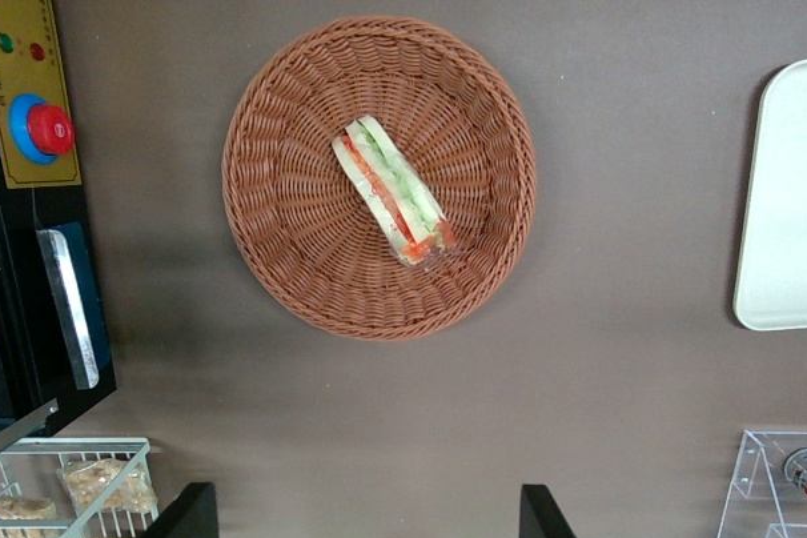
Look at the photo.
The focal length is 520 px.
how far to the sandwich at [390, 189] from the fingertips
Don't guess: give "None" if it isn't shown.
approx. 32.4 cm
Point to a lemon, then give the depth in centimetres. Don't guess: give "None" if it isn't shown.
None
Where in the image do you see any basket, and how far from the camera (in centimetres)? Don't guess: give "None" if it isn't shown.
[288, 255], 53.6 cm
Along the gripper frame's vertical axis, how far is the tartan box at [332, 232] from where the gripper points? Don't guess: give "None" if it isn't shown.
None
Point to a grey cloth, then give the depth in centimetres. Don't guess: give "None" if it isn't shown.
None
